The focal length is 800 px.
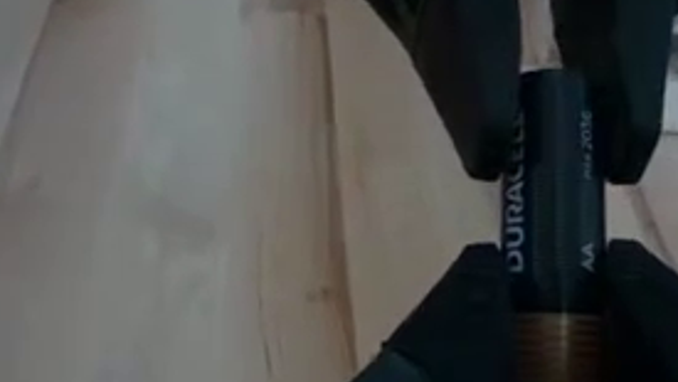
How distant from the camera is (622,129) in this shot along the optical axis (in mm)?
102

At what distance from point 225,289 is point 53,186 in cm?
8.4

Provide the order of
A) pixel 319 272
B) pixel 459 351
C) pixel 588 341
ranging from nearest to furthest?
pixel 459 351, pixel 588 341, pixel 319 272

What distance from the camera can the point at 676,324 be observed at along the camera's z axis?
76 mm

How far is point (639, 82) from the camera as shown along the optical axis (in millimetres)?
103

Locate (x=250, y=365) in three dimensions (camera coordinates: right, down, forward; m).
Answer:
(-0.029, 0.060, 0.289)

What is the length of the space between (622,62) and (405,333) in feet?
0.167

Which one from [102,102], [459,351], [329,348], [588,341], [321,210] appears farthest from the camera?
[102,102]

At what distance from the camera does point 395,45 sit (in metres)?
0.430

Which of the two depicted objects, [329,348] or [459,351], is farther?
[329,348]

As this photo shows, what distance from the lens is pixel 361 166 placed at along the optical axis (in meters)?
0.364

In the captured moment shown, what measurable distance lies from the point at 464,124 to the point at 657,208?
0.291 m

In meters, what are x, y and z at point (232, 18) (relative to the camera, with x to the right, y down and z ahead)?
(-0.054, -0.091, 0.430)

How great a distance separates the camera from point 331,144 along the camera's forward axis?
372mm

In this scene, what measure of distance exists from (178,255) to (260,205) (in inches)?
1.56

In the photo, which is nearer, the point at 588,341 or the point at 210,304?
the point at 588,341

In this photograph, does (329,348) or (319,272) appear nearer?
(329,348)

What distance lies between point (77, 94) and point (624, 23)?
1.014 ft

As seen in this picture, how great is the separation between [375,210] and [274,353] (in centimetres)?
8.1

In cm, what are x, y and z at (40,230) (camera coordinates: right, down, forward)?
(-10.9, 1.4, 32.1)

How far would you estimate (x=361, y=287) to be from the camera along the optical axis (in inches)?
12.50

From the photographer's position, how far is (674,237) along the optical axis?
354mm

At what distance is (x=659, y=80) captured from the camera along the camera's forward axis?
104 millimetres
